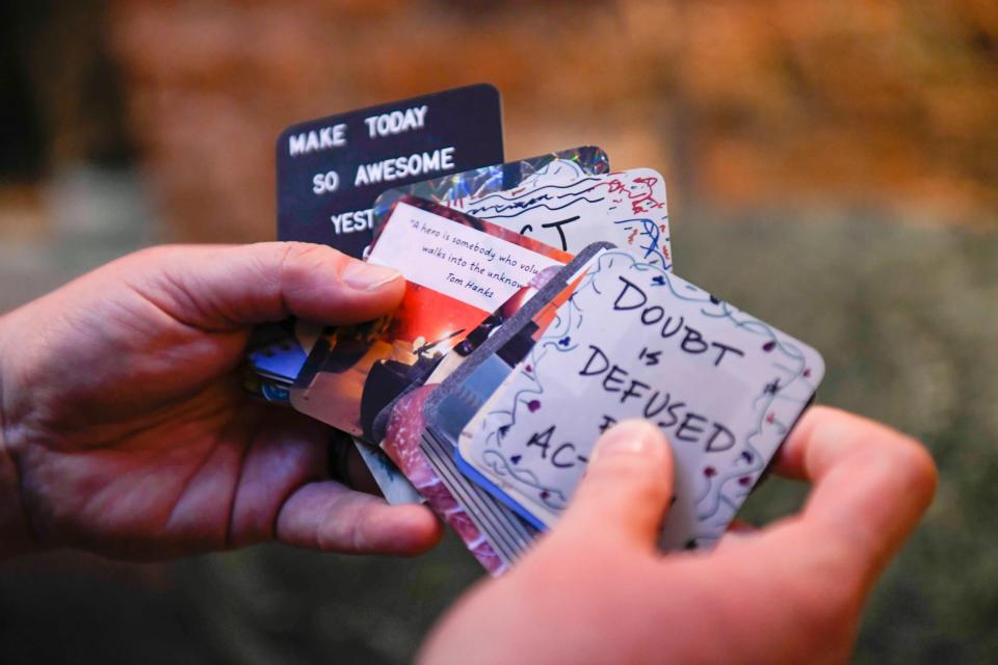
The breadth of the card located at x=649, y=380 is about seven centimetres.
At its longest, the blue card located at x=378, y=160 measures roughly seven centimetres.
